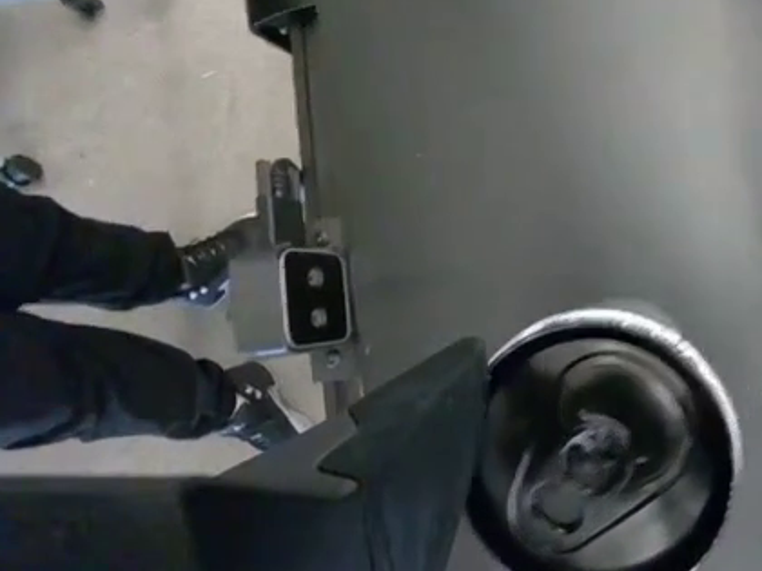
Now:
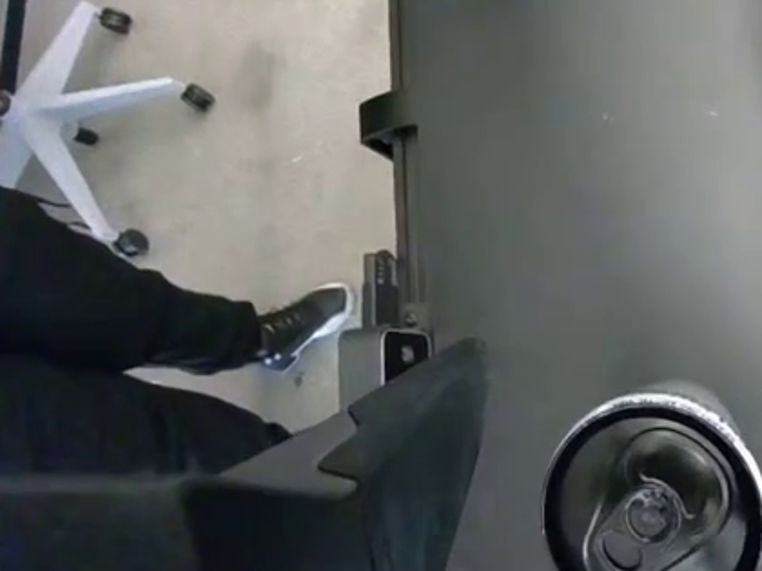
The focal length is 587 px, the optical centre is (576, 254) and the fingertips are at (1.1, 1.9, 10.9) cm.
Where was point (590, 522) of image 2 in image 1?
[517, 473]
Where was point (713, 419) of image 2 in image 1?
[670, 340]
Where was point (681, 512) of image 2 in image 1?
[631, 455]
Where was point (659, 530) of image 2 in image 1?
[605, 479]
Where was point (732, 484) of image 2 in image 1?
[694, 418]
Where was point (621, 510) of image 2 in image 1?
[556, 457]
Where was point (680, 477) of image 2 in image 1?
[629, 411]
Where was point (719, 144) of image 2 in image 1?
[674, 30]
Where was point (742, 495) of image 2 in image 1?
[708, 433]
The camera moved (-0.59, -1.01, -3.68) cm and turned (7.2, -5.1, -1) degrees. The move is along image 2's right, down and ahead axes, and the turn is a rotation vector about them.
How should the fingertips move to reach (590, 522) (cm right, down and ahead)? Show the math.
Match in image 1: (517, 473)
Lens distortion: small
Without the rotation = (517, 473) rotated by (-7.2, 5.1, 1) degrees = (563, 560)
Shift in y = 560 - 522 = 38 px
Pixels from centre = 560 - 254 = 306 px
Depth = (focal length * move down - pixels from centre * move ahead) / shift = (587 * (-1.01) - 306 * (-3.68)) / 38 = (-592.87 - (-1126.08)) / 38 = 533.21 / 38 = 14.0 cm
Right of the camera = (x - centre x) * depth / focal length = (590 - 576) * 14.0 / 587 = 0.3 cm
Down from the camera = (y - centre y) * depth / focal length = (522 - 254) * 14.0 / 587 = 6.4 cm
From the fingertips = (right, down, depth) - fingertips = (0.3, 6.4, 14.0) - (1.1, 1.9, 10.9) = (-0.8, 4.5, 3.1) cm
Between the fingers? no
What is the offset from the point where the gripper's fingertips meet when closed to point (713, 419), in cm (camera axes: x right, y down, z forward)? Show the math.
Match in image 1: (670, 340)
Lens distortion: small
Without the rotation = (670, 340) rotated by (-7.2, 5.1, 1) degrees = (726, 422)
Shift in x = 726 - 713 = 13 px
Pixels from centre = 726 - 576 = 150 px
Depth = (focal length * move right - pixels from centre * move ahead) / shift = (587 * (-0.59) - 150 * (-3.68)) / 13 = (-346.33 - (-552)) / 13 = 205.67 / 13 = 15.8 cm
Right of the camera = (x - centre x) * depth / focal length = (713 - 576) * 15.8 / 587 = 3.7 cm
Down from the camera = (y - centre y) * depth / focal length = (419 - 254) * 15.8 / 587 = 4.4 cm
From the fingertips = (right, down, depth) - fingertips = (3.7, 4.4, 15.8) - (1.1, 1.9, 10.9) = (2.6, 2.5, 4.9) cm
Between the fingers? no
